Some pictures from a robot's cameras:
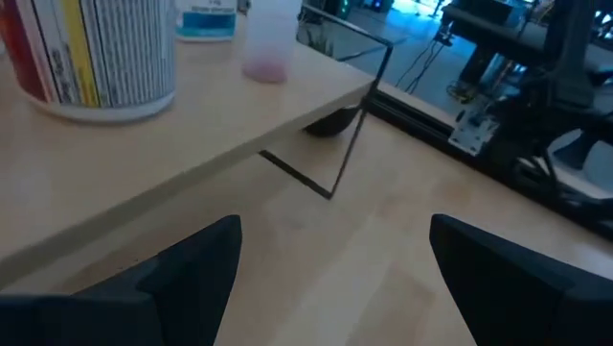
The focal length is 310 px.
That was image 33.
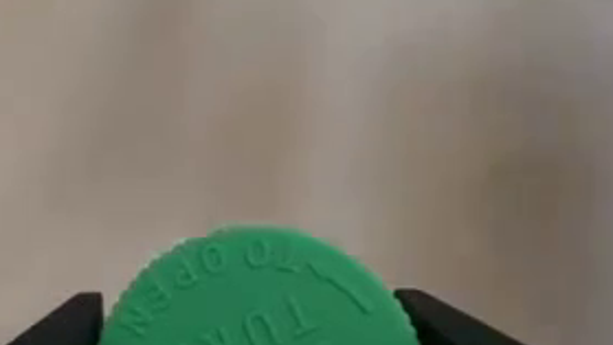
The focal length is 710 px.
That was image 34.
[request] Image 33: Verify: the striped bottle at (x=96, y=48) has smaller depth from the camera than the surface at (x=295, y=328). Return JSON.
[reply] {"value": true}
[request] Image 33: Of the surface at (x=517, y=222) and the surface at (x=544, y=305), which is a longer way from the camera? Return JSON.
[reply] {"value": "surface at (x=517, y=222)"}
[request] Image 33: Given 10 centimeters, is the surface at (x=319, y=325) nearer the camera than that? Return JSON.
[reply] {"value": false}
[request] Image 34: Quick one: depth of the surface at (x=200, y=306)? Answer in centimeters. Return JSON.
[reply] {"value_cm": 8.5}
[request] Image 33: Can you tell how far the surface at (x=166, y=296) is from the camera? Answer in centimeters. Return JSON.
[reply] {"value_cm": 6.2}
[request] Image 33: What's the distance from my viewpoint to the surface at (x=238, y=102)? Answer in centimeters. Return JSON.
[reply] {"value_cm": 18.2}
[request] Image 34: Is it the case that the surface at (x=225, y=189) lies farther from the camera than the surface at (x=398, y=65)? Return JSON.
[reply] {"value": false}
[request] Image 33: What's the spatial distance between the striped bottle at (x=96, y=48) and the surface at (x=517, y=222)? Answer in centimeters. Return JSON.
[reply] {"value_cm": 48.3}
